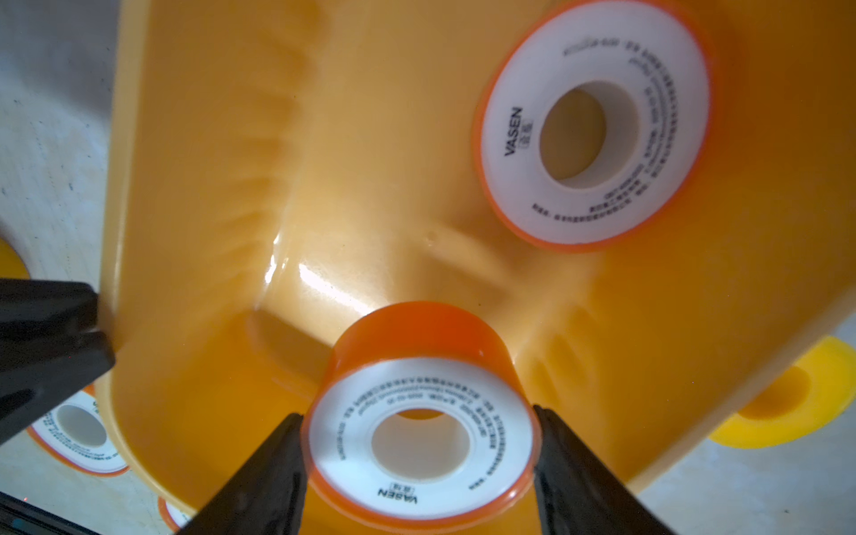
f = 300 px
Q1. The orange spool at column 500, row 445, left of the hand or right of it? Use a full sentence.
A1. Relative to my fingers, the orange spool at column 500, row 445 is on my right.

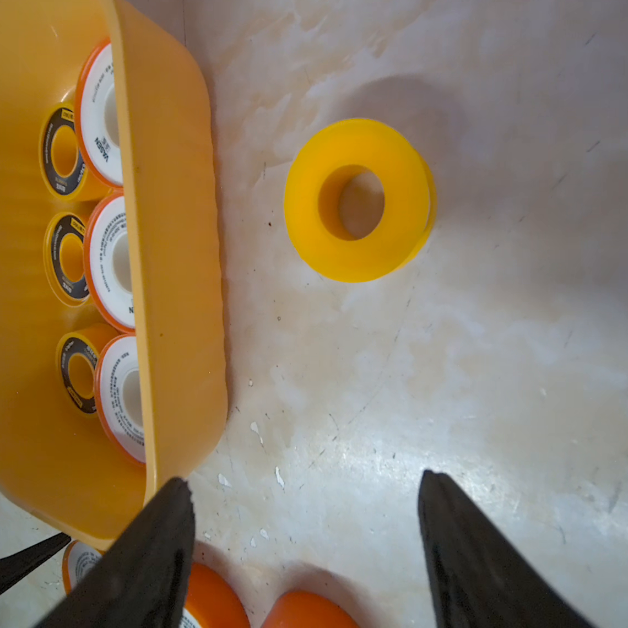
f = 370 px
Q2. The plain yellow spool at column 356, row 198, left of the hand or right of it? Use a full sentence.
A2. Relative to my fingers, the plain yellow spool at column 356, row 198 is on my right.

